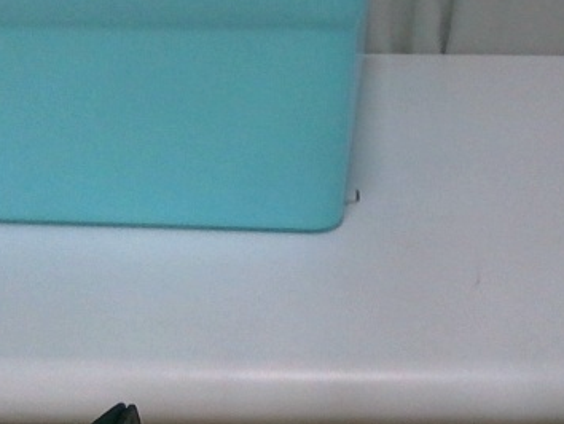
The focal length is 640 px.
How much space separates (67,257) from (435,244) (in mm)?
176

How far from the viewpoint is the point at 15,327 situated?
26.1cm

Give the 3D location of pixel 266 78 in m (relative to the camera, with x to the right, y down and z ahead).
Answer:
(-0.006, -0.056, 0.277)

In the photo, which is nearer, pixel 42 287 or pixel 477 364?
pixel 477 364

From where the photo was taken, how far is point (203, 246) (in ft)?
1.02

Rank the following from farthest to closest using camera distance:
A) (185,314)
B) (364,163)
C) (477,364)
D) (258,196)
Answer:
(364,163) > (258,196) > (185,314) > (477,364)

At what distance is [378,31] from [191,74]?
0.37 meters

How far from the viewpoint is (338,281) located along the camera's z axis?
0.28 meters

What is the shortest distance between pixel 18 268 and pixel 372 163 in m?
0.21

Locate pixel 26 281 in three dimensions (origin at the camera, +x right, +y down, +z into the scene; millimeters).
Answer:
(-114, 31, 290)

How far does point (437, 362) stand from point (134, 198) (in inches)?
6.49

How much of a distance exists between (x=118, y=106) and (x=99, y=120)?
0.01 metres

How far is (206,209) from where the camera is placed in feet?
1.03

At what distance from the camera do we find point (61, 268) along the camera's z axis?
29.8 centimetres

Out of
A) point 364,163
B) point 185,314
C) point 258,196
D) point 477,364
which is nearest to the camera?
point 477,364

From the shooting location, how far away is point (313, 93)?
0.28 m

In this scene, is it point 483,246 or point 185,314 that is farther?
point 483,246

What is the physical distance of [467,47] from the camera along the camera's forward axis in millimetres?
609

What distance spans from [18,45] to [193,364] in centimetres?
15.5

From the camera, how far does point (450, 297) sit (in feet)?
0.89

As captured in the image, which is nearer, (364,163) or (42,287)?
(42,287)

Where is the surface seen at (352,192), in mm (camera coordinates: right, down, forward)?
(40, -11, 359)

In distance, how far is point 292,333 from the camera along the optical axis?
251 millimetres
